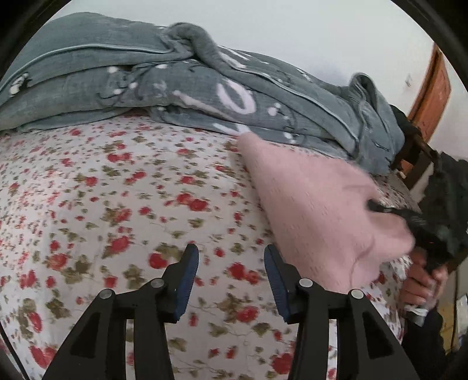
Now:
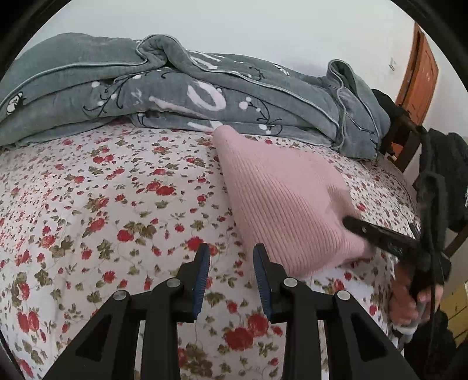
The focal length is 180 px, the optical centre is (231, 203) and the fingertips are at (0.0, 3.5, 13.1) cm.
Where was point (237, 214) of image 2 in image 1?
[275, 234]
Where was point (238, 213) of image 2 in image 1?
[276, 233]
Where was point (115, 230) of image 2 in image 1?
[144, 252]
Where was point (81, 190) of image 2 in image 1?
[95, 196]
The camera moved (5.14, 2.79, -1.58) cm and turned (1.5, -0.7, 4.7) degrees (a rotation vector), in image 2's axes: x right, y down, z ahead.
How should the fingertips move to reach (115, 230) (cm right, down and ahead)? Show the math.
Same point in image 1: (144, 252)
Lens distortion: too large to triangulate
Depth ≈ 16.8 cm
Right of the camera ≈ -12.8 cm
Down from the camera ≈ 3.0 cm
From the fingertips = (right, down, depth) − fingertips = (-12.8, 3.0, 16.8) − (0.0, 3.5, 13.1) = (-12.8, -0.5, 3.7) cm
Would the fingertips close on that exact spot? no
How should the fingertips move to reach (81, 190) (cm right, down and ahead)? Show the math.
Same point in image 1: (95, 196)
Lens distortion: too large to triangulate
Depth ≈ 19.3 cm
Right of the camera ≈ -21.6 cm
Down from the camera ≈ -1.8 cm
From the fingertips = (right, down, depth) − fingertips = (-21.6, -1.8, 19.3) − (0.0, 3.5, 13.1) = (-21.6, -5.3, 6.2) cm
Would the fingertips close on that exact spot? no
